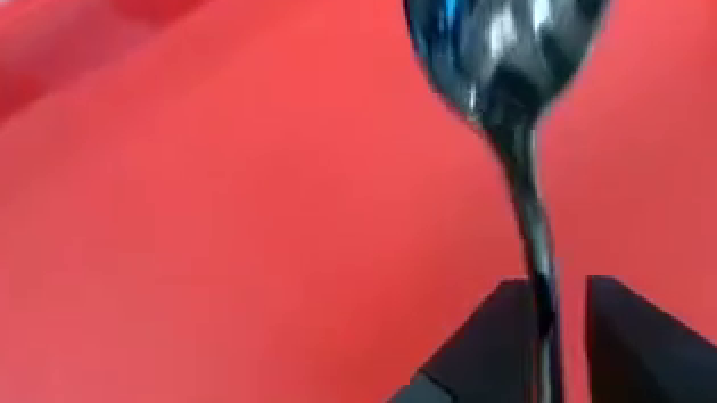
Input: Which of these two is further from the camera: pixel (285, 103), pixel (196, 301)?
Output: pixel (285, 103)
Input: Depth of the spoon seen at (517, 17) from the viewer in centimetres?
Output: 11.2
